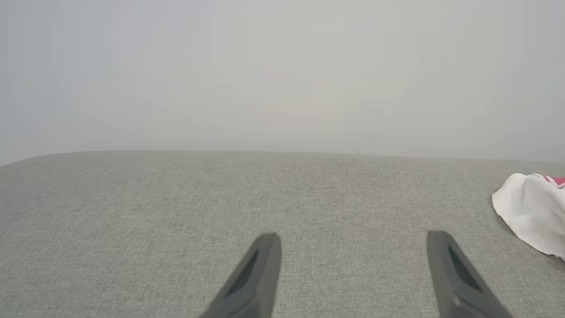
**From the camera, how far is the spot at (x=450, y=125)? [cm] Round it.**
59 cm

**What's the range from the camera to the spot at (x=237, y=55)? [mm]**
549 mm

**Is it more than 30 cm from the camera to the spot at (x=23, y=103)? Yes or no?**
yes

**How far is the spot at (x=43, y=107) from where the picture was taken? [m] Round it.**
0.59 m

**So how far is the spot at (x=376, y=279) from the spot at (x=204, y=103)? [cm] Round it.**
41 cm

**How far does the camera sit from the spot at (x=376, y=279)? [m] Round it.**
0.25 m

